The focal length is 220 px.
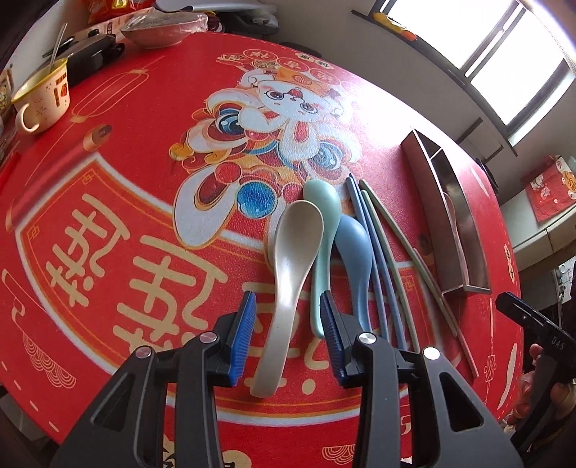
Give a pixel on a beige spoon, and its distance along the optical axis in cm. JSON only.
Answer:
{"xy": [288, 266], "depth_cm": 15.7}

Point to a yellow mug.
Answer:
(43,97)

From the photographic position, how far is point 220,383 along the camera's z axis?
6.5cm

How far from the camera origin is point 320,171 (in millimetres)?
227

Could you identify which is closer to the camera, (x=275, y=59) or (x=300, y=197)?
(x=300, y=197)

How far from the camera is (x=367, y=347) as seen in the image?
2.75 inches

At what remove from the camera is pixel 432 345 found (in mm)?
180

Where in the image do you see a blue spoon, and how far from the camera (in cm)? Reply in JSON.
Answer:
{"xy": [355, 259], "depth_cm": 17.4}

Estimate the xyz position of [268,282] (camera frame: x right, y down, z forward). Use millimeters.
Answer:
(-13, 31, 161)

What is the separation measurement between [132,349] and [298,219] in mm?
156

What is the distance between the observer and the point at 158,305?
0.129 m

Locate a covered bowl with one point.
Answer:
(162,30)

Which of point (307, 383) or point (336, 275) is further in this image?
point (336, 275)

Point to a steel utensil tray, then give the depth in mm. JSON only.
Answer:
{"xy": [464, 230], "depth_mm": 259}

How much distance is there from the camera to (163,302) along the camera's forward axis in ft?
0.428

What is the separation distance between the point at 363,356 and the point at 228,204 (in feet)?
0.491

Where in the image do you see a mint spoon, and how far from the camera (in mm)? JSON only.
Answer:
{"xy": [328, 231], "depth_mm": 180}

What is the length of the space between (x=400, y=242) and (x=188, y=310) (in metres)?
0.216

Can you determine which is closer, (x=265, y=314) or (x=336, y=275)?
(x=265, y=314)

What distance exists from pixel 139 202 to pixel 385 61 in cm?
133.7

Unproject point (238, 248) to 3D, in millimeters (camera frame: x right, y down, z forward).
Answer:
(-36, 7, 164)

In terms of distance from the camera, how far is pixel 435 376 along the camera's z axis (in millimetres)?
52

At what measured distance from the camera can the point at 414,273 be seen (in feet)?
0.693
